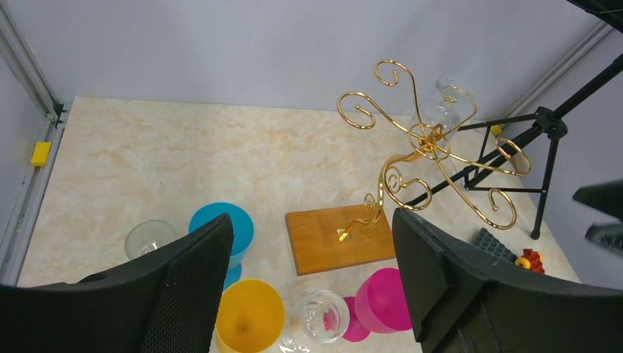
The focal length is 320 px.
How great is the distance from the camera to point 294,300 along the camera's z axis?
21.84 inches

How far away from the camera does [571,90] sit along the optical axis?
82.3 centimetres

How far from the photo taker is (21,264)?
1.590 ft

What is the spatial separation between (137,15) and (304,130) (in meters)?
0.40

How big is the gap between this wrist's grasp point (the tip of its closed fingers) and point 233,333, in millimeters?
282

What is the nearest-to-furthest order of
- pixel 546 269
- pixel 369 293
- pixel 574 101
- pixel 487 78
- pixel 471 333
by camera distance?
pixel 471 333
pixel 369 293
pixel 574 101
pixel 546 269
pixel 487 78

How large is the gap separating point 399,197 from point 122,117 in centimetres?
63.1

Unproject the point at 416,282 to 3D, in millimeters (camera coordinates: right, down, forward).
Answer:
(36, 39, 116)

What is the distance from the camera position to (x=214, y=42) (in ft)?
2.04

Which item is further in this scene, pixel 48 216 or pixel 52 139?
pixel 52 139

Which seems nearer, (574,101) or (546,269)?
(574,101)

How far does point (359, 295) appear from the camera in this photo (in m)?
0.45

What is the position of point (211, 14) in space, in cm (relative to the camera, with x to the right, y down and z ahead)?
(-19.1, -29.6, 57.6)

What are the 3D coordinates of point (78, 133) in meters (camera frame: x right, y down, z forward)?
(-0.468, -0.085, 0.618)

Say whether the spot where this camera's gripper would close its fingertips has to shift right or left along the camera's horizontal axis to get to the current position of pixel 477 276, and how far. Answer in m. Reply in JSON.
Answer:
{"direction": "right", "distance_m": 0.038}

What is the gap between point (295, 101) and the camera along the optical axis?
796mm

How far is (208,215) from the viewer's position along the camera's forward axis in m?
0.43

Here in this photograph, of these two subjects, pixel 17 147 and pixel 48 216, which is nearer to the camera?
pixel 48 216

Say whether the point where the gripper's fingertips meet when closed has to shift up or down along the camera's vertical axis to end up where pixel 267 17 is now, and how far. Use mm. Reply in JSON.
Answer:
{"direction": "up", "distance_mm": 322}

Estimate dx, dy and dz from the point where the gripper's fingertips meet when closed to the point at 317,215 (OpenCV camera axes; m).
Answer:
(0.002, 0.059, 0.487)

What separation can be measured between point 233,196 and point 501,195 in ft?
2.25

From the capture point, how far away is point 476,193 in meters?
0.81

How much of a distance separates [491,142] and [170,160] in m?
0.89

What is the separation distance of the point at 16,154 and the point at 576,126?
1.23 metres

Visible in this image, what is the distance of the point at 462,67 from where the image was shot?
803mm

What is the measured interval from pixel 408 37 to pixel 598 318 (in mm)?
751

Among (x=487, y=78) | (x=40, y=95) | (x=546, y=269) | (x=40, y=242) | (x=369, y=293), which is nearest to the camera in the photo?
(x=369, y=293)
